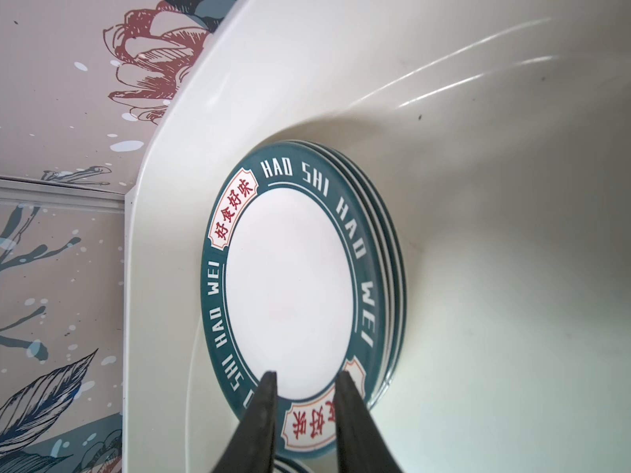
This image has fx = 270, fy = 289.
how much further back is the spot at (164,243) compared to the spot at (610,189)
Approx. 12.6 cm

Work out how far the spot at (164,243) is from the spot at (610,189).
Approx. 26.5 cm

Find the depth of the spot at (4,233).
Approx. 49.3 cm

